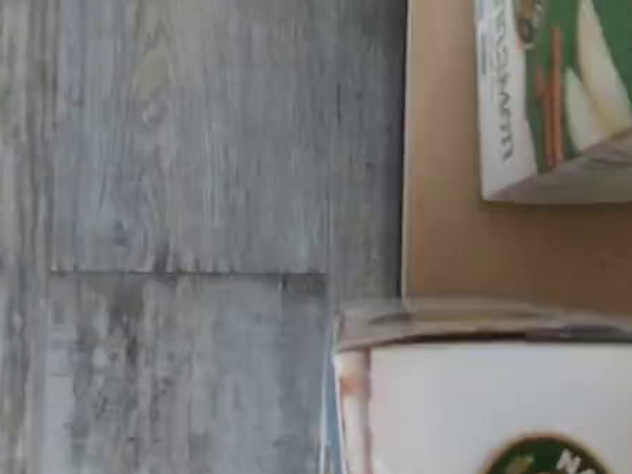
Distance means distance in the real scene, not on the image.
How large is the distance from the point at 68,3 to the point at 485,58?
0.219m

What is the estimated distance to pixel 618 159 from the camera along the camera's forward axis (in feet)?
0.722

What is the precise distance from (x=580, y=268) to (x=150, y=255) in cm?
19.9

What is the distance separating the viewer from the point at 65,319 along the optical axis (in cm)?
40.8

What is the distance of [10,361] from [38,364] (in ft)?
0.043

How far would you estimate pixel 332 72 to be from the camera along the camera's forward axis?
0.421m

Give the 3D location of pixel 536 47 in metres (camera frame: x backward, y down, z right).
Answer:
(-0.250, -0.056, 0.065)

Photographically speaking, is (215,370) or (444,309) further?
(215,370)

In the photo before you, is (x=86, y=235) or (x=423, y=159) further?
(x=86, y=235)

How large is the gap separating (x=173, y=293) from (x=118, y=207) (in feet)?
0.161

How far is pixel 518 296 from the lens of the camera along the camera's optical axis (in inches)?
13.03

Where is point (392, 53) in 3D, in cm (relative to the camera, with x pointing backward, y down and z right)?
(-42.2, -9.1, 3.8)

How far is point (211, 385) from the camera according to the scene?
406 millimetres

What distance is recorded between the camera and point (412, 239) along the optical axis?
335mm

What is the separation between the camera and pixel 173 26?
422mm

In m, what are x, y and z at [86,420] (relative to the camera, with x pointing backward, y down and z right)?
(-0.404, 0.086, -0.107)

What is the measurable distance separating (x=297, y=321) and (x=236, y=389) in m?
0.043

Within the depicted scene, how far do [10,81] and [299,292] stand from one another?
0.564 ft

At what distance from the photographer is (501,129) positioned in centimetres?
29.4

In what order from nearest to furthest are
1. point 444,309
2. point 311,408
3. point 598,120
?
point 598,120
point 444,309
point 311,408

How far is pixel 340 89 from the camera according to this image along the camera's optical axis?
1.377ft

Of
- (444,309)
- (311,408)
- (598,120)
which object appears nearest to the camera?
(598,120)

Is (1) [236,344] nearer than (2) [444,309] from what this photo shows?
No
